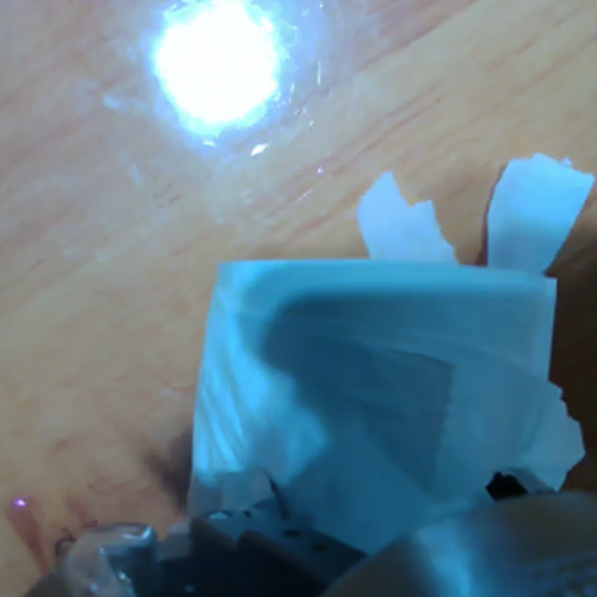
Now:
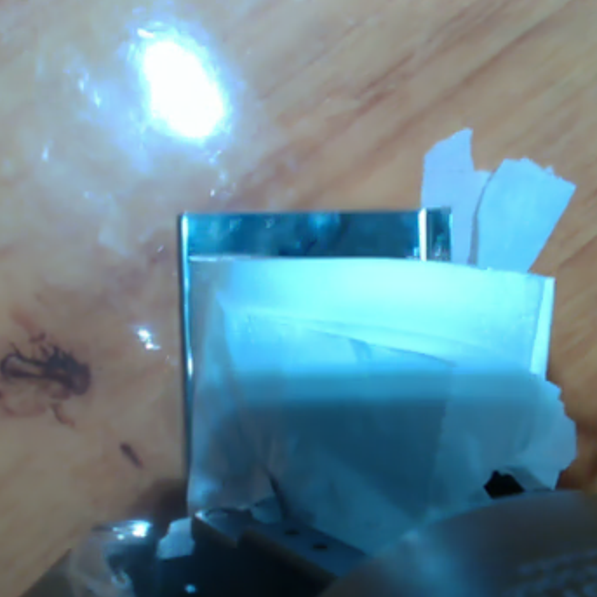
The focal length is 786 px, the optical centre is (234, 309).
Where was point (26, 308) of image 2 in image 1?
[80, 497]
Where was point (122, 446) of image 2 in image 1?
out of view
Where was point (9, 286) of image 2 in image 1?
[65, 477]
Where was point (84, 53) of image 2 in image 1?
[139, 266]
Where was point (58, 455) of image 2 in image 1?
out of view
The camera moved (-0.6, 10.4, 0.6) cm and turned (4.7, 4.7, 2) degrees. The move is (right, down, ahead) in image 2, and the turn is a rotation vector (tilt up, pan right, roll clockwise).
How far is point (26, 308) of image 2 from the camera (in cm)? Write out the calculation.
Match in image 1: (80, 497)
Lens distortion: small
With the camera's turn undone = (80, 497) rotated by (-4.7, -4.7, -2) degrees = (15, 578)
Shift in y = 578 - 308 = 270 px
Pixels from centre = 578 - 309 = 269 px
Depth = (focal length * move down - pixels from centre * move ahead) / shift = (786 * 10.4 - 269 * 0.6) / 270 = (8174.4 - 161.4) / 270 = 8013 / 270 = 29.7 cm
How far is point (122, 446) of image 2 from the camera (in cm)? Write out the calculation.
Match in image 1: out of view, so can't triangulate
Estimated depth: about 30.6 cm
